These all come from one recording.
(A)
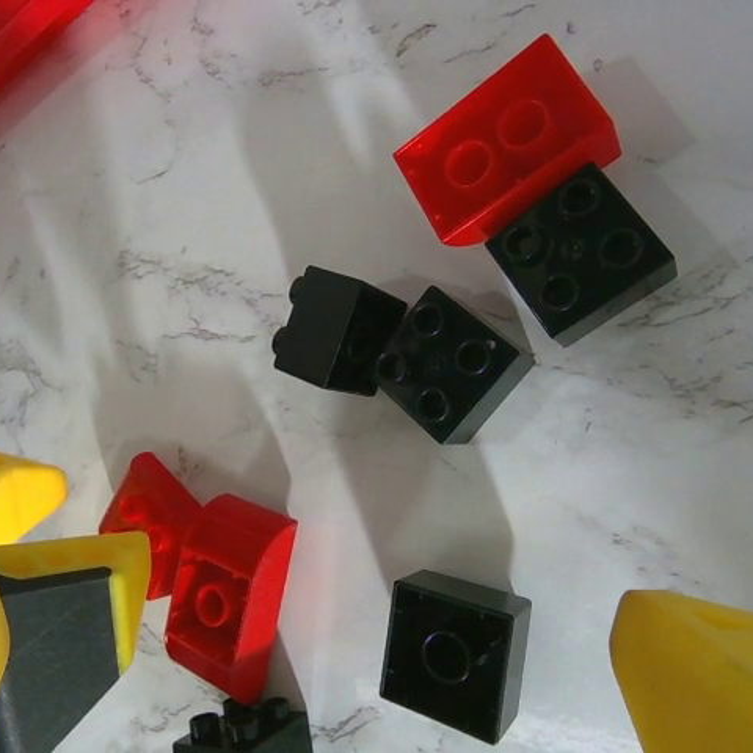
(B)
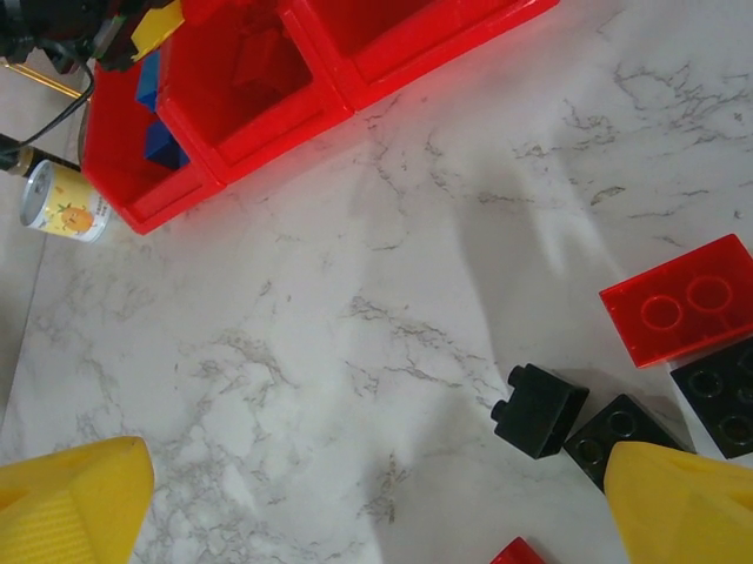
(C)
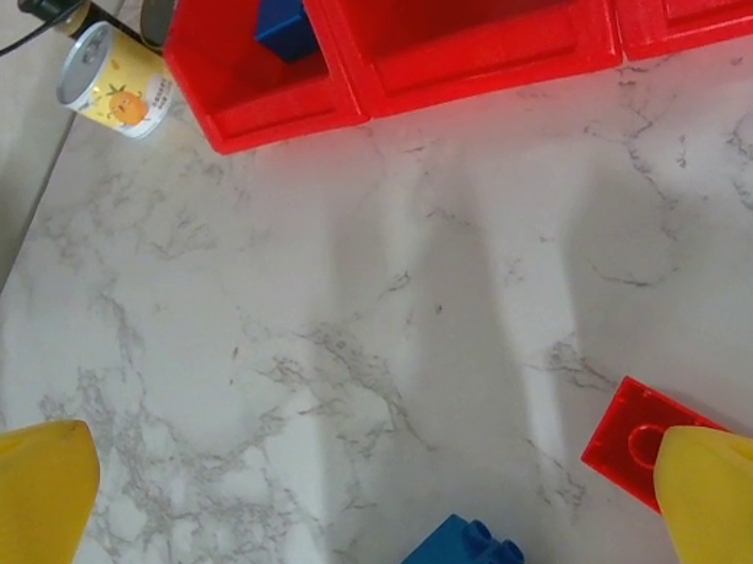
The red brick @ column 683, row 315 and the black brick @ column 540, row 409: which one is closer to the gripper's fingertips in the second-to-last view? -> the black brick
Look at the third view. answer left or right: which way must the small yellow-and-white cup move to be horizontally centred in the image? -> right
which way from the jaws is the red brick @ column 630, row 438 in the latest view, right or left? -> right
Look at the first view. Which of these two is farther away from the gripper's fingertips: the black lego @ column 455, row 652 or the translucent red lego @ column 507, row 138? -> the translucent red lego
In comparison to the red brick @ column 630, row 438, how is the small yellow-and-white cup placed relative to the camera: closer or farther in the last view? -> farther
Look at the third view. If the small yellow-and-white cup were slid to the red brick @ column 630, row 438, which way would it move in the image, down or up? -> down
